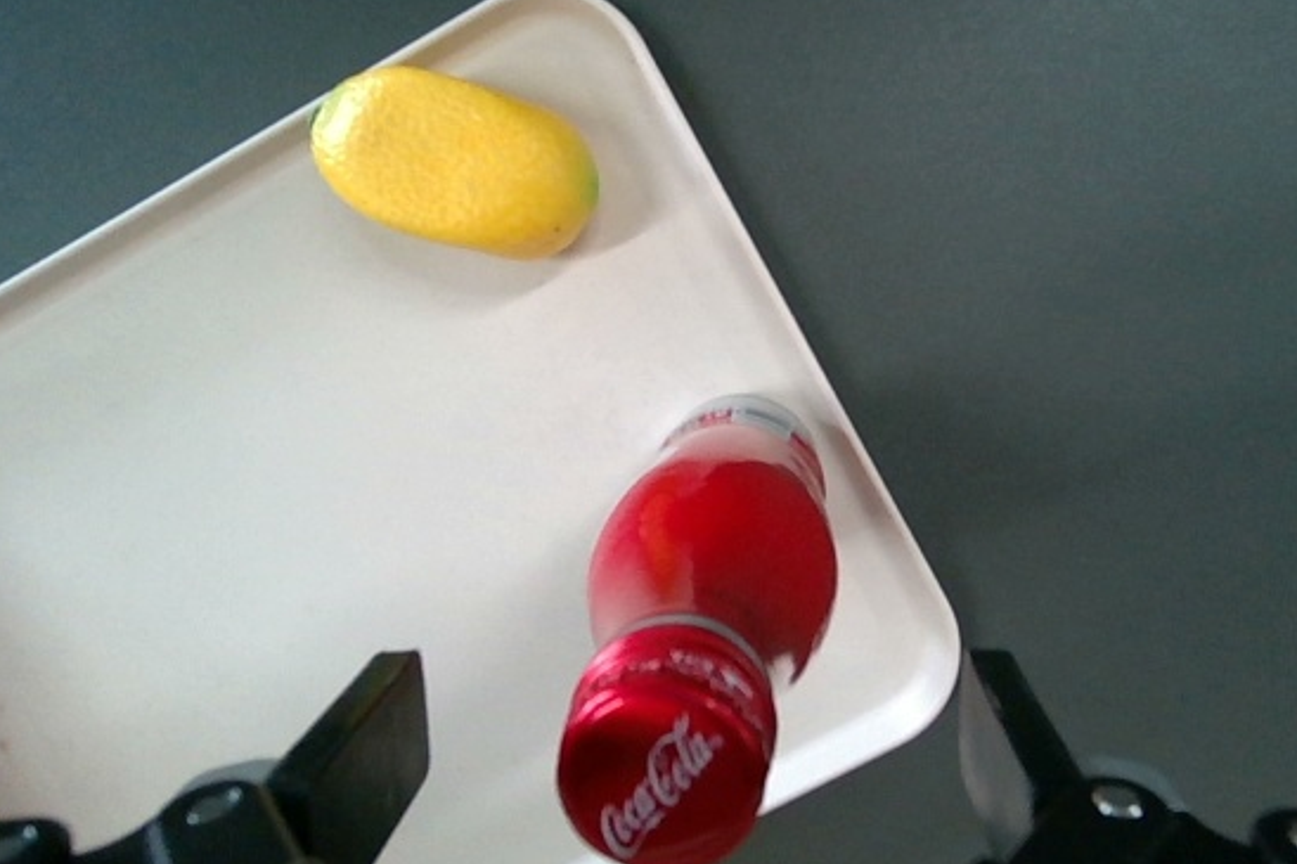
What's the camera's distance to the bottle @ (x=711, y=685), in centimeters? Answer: 12.7
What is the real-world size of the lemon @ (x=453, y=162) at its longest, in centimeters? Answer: 8.3
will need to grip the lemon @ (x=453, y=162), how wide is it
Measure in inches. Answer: 1.8
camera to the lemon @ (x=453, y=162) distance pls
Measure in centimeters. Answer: 25.2
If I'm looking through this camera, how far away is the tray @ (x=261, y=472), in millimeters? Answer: 301
